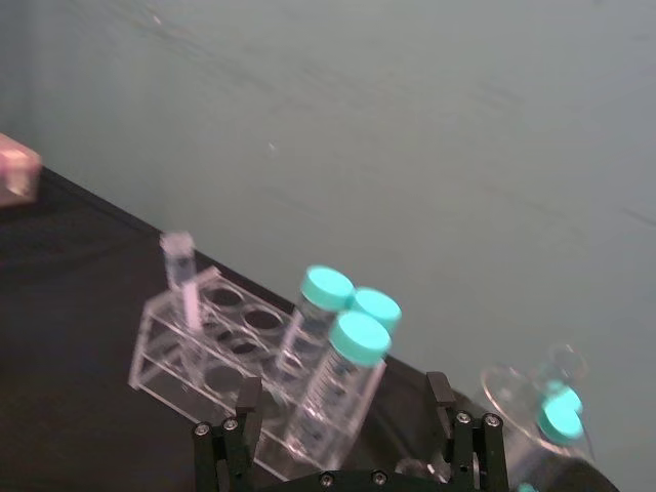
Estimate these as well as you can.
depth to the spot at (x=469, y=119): 669 mm
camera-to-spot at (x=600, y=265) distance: 668 mm
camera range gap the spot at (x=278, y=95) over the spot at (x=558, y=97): 148 mm
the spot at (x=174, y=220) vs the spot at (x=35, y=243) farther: the spot at (x=174, y=220)
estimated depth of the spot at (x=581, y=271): 680 mm
